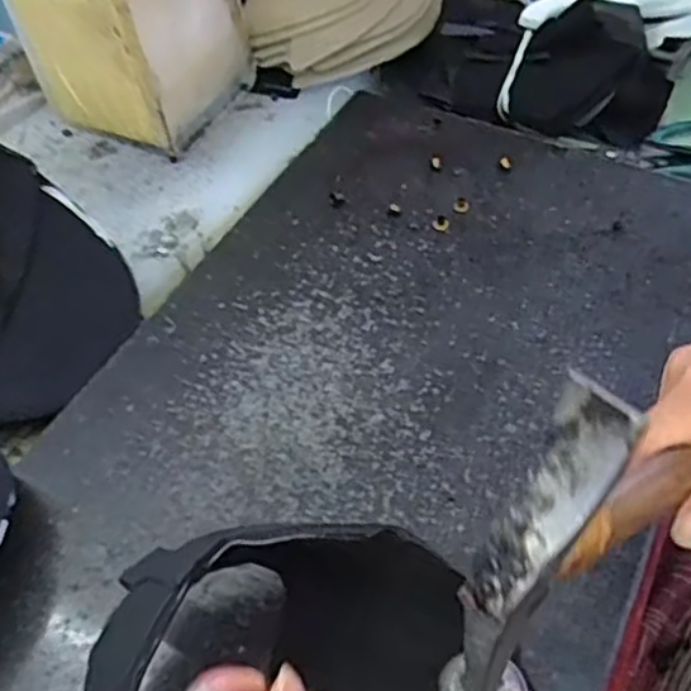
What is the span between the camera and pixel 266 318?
0.478 meters

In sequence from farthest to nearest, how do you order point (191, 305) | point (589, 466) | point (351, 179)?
point (351, 179)
point (191, 305)
point (589, 466)

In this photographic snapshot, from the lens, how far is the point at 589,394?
0.732ft

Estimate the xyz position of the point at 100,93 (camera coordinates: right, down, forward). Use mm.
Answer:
(-172, -177, 558)

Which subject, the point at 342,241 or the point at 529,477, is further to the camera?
the point at 342,241

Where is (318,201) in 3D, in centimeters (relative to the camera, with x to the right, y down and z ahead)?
(-1.8, -9.8, 53.8)

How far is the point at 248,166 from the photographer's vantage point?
1.870 ft

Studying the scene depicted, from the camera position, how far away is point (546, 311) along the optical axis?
46.7 centimetres

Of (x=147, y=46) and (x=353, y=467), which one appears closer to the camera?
(x=353, y=467)

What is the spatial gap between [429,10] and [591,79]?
0.460 ft

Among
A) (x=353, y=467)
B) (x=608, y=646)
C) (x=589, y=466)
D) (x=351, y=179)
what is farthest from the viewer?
(x=351, y=179)

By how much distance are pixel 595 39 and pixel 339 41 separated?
19.1cm

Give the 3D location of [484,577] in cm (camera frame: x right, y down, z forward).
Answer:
(4.2, 6.9, 24.2)

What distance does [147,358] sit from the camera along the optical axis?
46.4cm

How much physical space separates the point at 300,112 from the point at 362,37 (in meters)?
0.074

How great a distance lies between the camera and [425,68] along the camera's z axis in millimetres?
622

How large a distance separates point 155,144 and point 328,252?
0.163 meters

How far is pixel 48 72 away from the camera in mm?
573

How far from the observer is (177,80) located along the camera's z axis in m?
0.567

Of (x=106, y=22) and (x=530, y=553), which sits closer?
(x=530, y=553)

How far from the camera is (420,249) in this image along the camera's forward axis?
1.655 feet

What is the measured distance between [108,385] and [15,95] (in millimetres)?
292

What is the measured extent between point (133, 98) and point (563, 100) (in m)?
0.311
